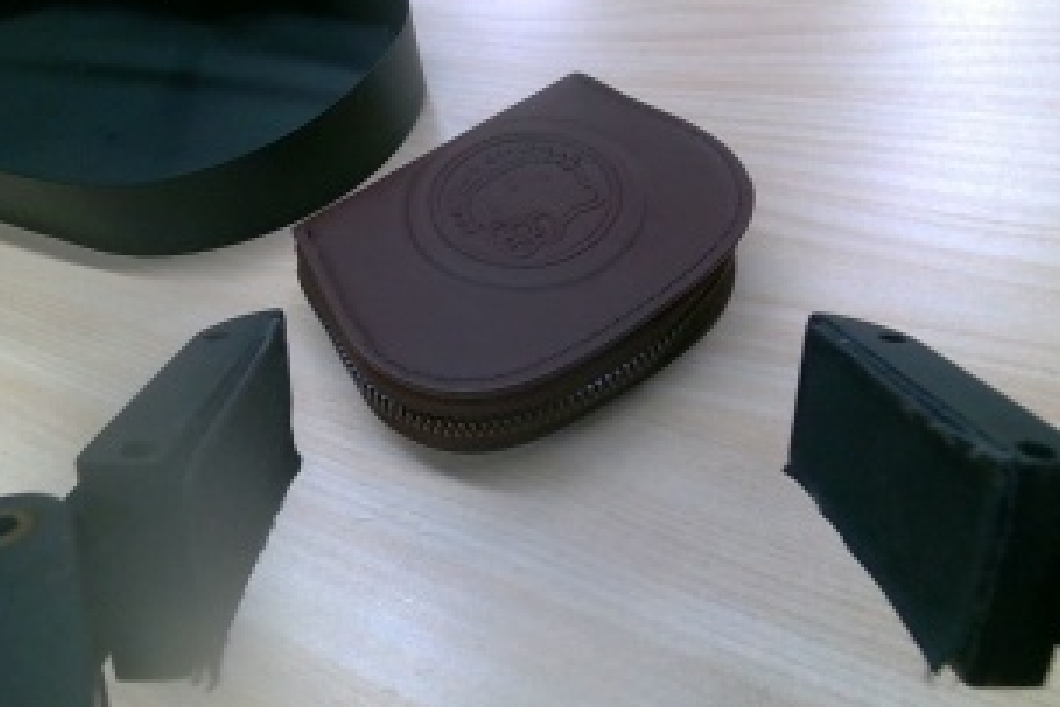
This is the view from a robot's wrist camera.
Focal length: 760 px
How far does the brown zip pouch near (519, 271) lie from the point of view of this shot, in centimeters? The brown zip pouch near (519, 271) sits about 17.7 cm away.
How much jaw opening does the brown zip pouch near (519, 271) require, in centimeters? Maybe 10.8 cm.
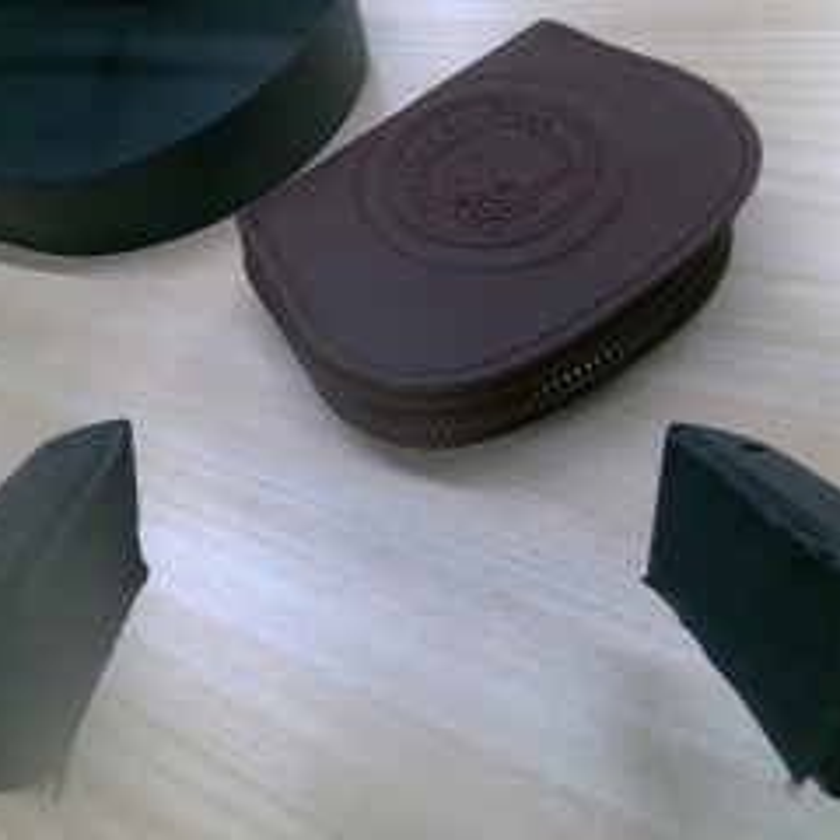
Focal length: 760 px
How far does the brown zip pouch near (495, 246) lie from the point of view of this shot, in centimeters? The brown zip pouch near (495, 246) sits about 16.0 cm away.
